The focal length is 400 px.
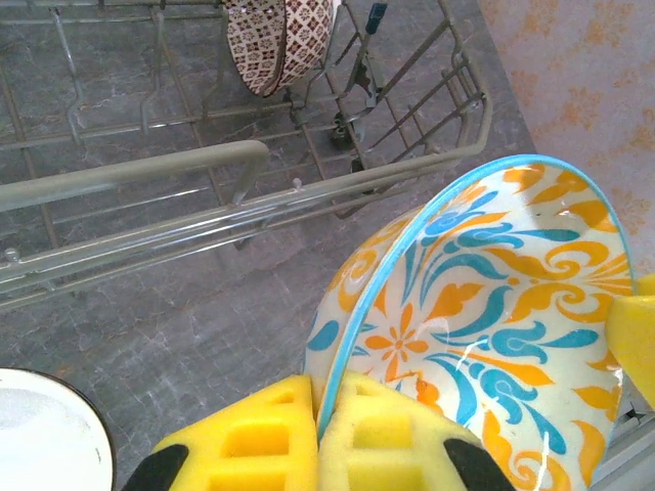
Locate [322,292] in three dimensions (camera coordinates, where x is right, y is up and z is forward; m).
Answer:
(0.000, -0.039, 0.343)

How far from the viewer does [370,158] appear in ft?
1.32

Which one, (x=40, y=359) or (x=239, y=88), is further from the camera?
(x=239, y=88)

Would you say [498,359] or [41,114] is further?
[41,114]

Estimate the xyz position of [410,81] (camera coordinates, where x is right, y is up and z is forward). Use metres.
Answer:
(0.100, 0.187, 0.455)

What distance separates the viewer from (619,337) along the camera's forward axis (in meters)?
0.12

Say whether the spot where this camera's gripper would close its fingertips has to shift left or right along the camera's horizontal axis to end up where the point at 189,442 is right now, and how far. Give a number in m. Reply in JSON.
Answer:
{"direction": "left", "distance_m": 0.022}

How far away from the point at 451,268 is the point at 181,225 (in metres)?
0.10

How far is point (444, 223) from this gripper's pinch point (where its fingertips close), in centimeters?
6.3

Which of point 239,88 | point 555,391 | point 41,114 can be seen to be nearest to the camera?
point 555,391

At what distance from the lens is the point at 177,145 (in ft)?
1.08

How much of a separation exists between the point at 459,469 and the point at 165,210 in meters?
0.30

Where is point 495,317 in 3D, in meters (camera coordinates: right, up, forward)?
(0.065, -0.027, 0.151)

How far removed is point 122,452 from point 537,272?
10.56 inches

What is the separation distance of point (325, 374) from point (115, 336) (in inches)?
9.83

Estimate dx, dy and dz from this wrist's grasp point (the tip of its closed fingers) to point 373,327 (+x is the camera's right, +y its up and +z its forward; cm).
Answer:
(1.5, 0.8, 3.9)

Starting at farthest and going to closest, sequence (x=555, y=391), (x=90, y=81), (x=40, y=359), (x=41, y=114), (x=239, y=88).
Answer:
(x=239, y=88) > (x=90, y=81) > (x=41, y=114) > (x=40, y=359) > (x=555, y=391)

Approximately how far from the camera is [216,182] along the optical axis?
0.33 m

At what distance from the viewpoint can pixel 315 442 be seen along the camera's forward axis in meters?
0.06

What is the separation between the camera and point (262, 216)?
187 millimetres

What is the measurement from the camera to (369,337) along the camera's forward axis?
5.22 inches

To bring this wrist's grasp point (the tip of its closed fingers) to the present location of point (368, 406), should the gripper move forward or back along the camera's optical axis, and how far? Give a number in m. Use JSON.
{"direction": "back", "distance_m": 0.020}

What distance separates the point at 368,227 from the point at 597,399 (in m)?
0.26

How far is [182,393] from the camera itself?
0.28 m

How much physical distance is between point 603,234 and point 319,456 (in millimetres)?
109

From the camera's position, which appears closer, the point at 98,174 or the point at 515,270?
the point at 98,174

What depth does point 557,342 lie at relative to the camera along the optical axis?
0.465 ft
